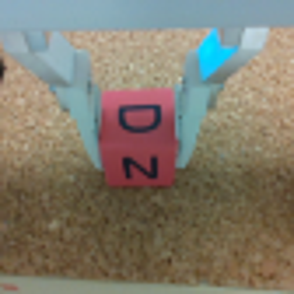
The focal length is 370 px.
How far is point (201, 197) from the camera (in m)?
0.18
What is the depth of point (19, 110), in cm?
22.0
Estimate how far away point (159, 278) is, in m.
0.16
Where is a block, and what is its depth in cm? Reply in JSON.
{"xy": [138, 141], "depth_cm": 16.4}
